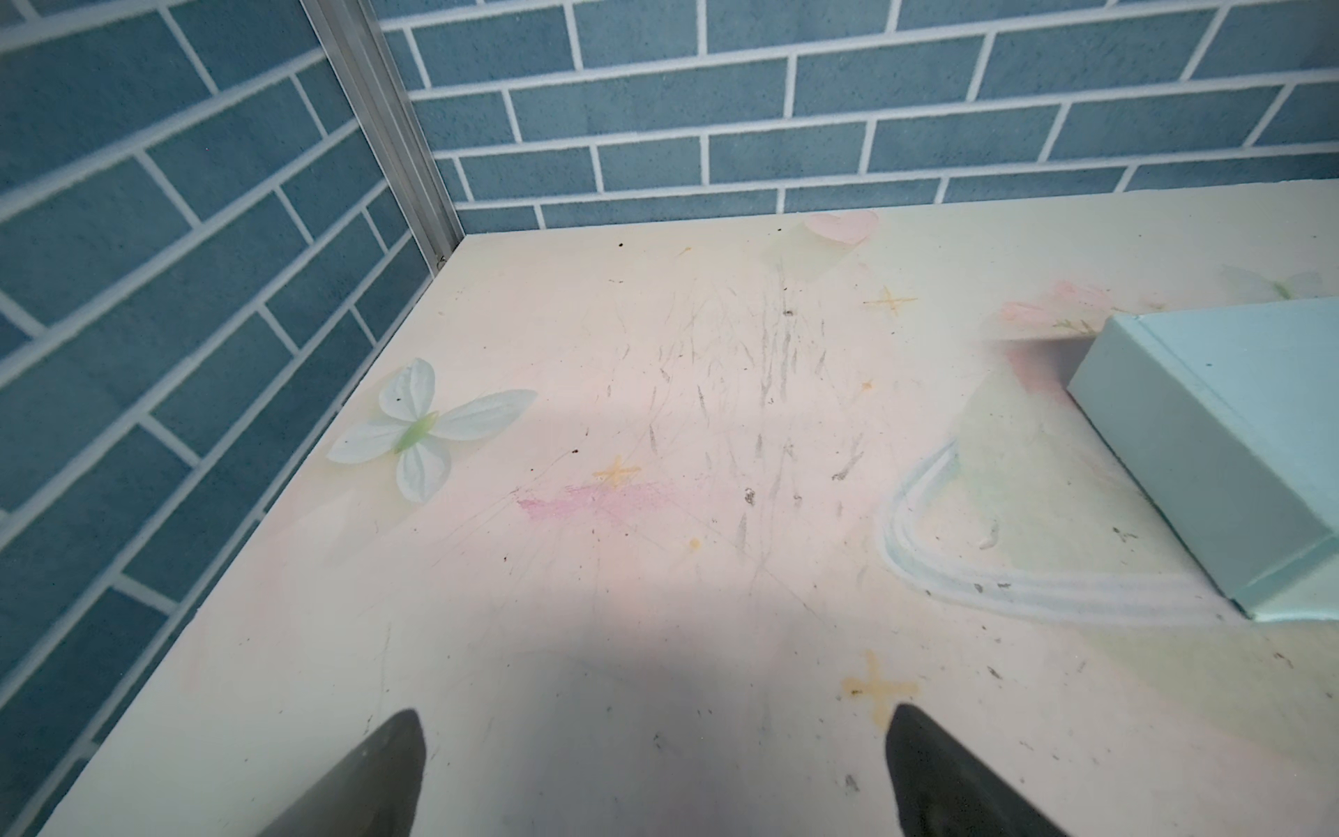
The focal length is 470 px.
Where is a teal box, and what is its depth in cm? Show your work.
Pixel: (1206, 393)
Opposite edges: (1204, 310), (1204, 568)
Size in the image = 568 - 310 = 258 px
True size ≈ 9.8 cm
Depth = focal length * true size / size in the image = 470 * 9.8 / 258 = 17.9 cm
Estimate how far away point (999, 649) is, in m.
0.165
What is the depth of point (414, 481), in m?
0.252
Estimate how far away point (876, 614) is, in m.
0.177
